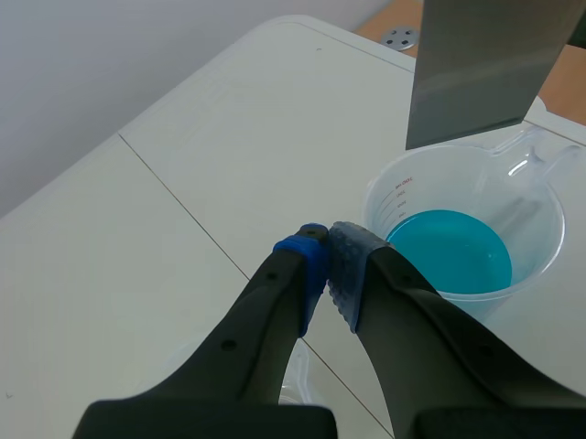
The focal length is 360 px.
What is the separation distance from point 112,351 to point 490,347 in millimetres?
294

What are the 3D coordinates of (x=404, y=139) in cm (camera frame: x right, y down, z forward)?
(9.8, -7.9, 32.6)

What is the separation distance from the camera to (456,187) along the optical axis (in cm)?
23.6

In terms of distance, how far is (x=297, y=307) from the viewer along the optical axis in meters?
0.104

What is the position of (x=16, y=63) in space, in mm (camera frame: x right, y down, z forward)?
(-349, -205, 446)

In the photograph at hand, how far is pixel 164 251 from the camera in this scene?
12.71 inches

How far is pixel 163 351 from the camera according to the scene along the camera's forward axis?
0.275 metres

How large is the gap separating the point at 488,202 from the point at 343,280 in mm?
155

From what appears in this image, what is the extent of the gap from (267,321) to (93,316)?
0.287 m

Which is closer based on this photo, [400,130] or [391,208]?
[391,208]

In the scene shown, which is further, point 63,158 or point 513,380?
point 63,158

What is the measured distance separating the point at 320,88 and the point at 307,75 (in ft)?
0.096

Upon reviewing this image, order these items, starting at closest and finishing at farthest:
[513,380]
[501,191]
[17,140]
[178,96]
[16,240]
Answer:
[513,380] → [501,191] → [16,240] → [178,96] → [17,140]

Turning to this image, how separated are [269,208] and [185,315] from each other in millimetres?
114

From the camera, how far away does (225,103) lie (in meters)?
0.410

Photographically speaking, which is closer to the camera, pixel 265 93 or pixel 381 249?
pixel 381 249

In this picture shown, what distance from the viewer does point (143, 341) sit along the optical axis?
0.283 m

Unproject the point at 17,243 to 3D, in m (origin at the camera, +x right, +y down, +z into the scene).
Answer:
(-0.291, 0.018, 0.373)

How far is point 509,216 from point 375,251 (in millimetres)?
153

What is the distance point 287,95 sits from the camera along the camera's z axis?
0.393 meters

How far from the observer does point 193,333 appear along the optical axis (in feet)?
0.908

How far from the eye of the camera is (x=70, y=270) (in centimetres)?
33.8

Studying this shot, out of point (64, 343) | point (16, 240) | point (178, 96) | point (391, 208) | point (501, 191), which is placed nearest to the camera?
point (501, 191)
